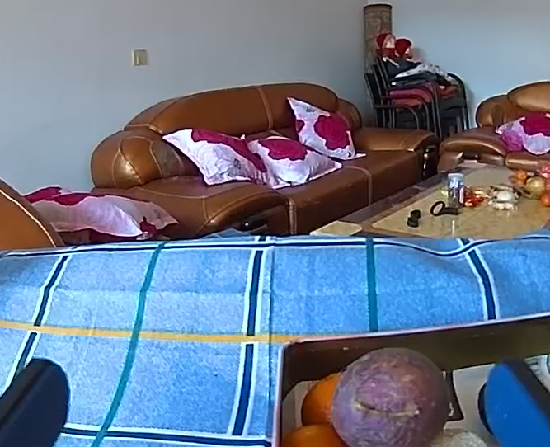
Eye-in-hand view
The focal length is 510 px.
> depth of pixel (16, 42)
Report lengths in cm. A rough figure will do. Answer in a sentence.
The distance between the lens and pixel (16, 42) is 206 cm.
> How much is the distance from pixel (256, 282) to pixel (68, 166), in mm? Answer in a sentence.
Taking depth into account, pixel (256, 282) and pixel (68, 166) are 2308 mm apart.
